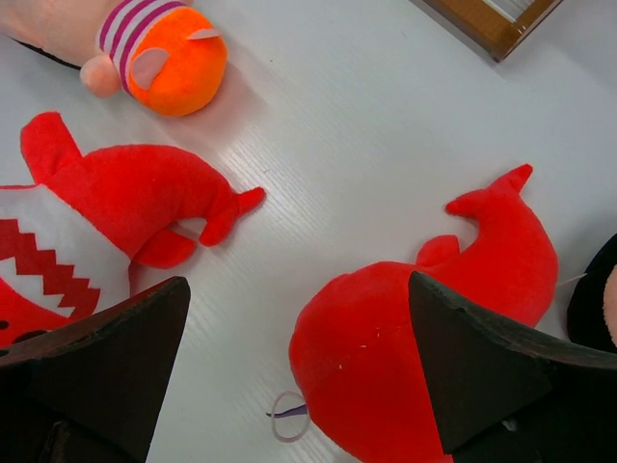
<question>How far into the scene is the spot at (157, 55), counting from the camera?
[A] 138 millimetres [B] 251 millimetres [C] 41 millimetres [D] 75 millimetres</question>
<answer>[B]</answer>
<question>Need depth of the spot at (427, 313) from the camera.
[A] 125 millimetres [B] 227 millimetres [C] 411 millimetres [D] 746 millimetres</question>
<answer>[A]</answer>
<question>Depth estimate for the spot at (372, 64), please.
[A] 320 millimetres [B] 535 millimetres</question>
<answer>[A]</answer>
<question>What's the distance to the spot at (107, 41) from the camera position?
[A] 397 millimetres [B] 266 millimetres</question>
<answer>[B]</answer>
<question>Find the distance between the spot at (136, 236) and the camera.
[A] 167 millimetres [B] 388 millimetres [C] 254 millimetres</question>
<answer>[C]</answer>
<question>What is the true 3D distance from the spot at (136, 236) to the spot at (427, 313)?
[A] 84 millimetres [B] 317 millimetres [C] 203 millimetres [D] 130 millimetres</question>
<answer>[C]</answer>
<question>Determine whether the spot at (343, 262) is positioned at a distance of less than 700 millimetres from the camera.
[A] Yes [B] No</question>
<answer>[A]</answer>
